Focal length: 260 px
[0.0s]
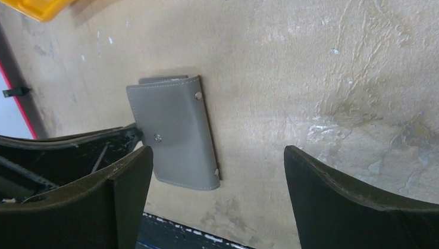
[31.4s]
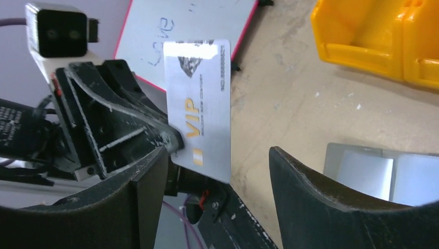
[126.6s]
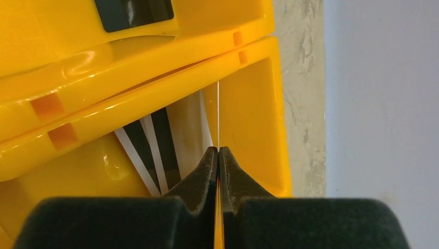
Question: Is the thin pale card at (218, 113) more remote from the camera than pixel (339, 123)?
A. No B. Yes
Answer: A

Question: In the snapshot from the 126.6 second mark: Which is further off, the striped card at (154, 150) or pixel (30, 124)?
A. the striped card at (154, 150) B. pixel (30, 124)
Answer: A

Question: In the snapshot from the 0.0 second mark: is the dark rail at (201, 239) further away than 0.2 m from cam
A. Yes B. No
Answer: A

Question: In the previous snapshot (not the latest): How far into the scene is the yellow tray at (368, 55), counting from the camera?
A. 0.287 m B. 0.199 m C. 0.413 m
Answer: A

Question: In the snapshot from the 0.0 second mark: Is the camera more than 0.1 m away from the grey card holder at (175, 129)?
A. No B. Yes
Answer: B

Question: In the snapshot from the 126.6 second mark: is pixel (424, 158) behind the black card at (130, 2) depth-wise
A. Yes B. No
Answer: A

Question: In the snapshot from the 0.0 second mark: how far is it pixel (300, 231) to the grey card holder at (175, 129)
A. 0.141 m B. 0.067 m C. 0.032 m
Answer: A

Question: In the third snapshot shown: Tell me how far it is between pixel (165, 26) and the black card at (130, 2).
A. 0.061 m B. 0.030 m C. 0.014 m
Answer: B

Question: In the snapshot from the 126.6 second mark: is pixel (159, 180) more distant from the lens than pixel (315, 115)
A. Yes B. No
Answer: B

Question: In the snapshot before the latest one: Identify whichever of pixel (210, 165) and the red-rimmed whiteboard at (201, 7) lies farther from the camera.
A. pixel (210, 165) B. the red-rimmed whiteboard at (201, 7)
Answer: B

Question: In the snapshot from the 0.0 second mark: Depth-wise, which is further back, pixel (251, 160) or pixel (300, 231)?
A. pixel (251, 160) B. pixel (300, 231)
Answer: A

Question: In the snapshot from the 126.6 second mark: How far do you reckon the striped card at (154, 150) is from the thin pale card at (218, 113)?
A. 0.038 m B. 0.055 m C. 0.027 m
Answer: B

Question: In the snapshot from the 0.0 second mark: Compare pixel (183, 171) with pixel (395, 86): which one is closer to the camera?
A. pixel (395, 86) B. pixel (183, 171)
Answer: A

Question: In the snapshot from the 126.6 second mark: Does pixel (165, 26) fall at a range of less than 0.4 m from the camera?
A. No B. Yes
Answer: B

